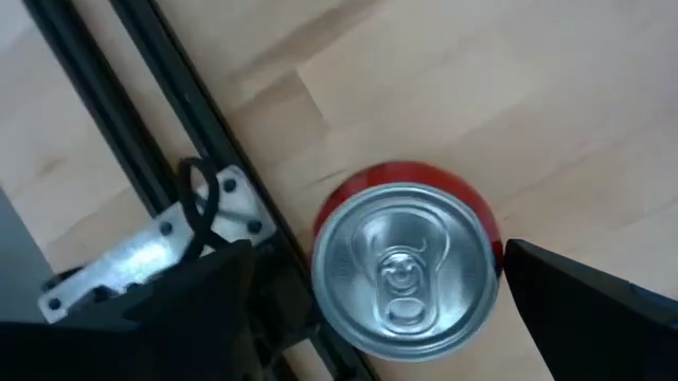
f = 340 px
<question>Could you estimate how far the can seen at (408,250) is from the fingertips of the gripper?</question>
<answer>1.3 cm</answer>
